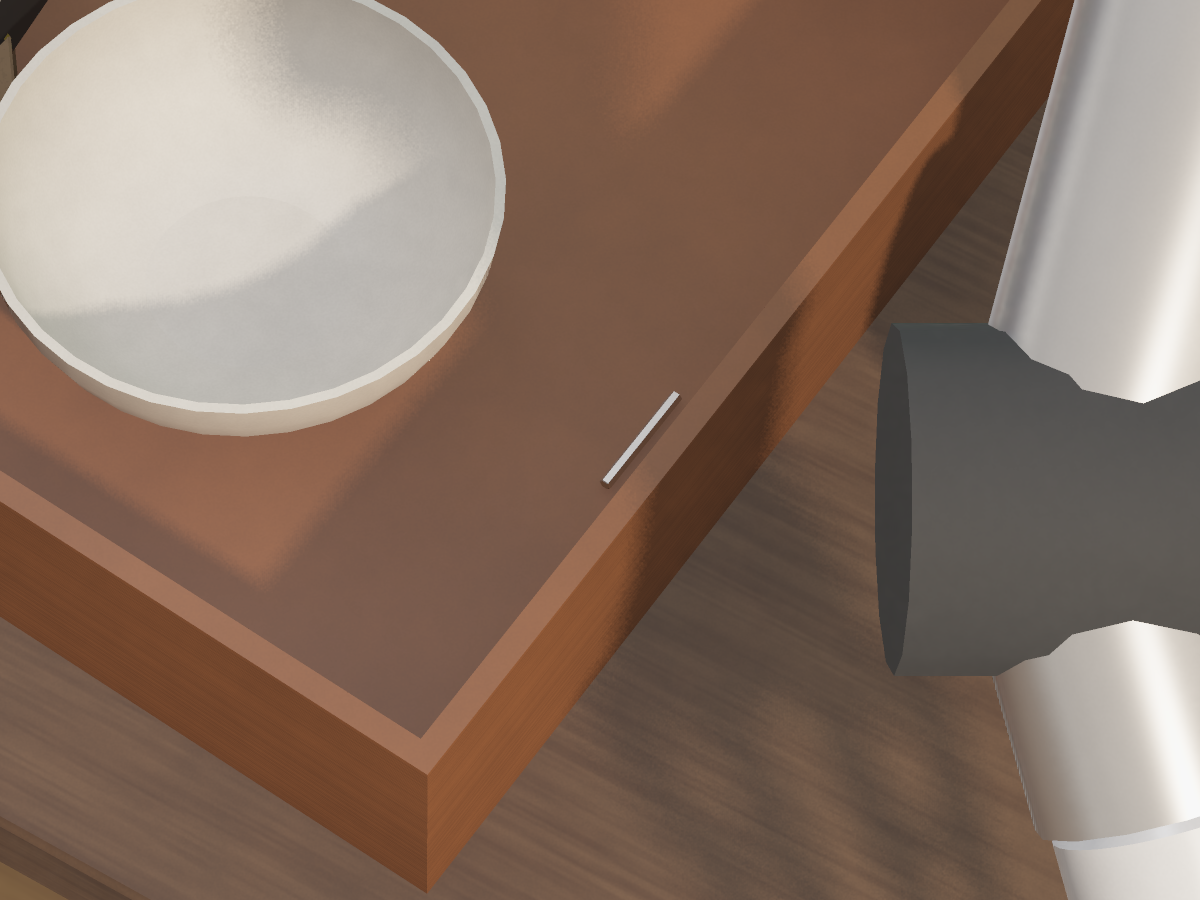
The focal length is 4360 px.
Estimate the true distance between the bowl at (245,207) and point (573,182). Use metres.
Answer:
0.1 meters
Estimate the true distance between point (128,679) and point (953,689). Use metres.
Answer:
0.2 meters
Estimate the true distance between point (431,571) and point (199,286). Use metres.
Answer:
0.1 meters
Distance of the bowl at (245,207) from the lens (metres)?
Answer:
1.3 meters
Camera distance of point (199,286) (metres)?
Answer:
1.3 meters
